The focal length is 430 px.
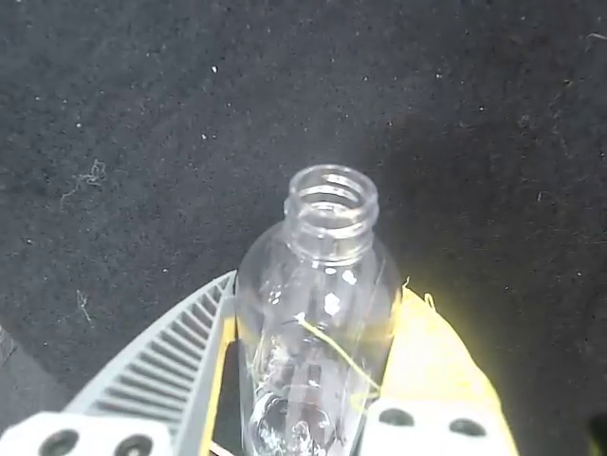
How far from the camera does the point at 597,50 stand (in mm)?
134

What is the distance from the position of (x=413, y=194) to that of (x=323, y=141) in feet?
0.13

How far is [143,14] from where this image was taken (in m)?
0.13

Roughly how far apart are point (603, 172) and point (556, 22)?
57 mm

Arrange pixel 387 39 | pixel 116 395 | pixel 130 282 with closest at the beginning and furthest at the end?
pixel 116 395
pixel 387 39
pixel 130 282

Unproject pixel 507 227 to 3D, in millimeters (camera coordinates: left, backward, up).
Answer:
(-81, -162, -2)

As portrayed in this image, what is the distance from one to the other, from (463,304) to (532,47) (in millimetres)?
98

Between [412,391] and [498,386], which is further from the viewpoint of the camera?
[498,386]

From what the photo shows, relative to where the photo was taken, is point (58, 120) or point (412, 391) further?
point (58, 120)

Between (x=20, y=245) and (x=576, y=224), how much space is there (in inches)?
8.24

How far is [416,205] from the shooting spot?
0.16m

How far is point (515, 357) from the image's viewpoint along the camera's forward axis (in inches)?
7.52

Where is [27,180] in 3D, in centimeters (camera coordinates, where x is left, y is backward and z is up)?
(9.3, -15.3, 1.5)

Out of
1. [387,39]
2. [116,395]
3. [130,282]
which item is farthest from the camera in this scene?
[130,282]

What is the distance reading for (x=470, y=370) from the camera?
0.302 feet

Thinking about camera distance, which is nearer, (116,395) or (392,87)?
(116,395)

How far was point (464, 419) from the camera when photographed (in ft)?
0.25

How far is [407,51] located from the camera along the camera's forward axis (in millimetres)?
134

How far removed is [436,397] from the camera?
0.09 meters

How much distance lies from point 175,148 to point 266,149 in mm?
31

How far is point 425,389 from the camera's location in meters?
0.09

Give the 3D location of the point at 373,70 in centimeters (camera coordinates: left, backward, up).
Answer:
(-2.6, -13.7, 4.8)

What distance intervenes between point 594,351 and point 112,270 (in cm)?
20.8
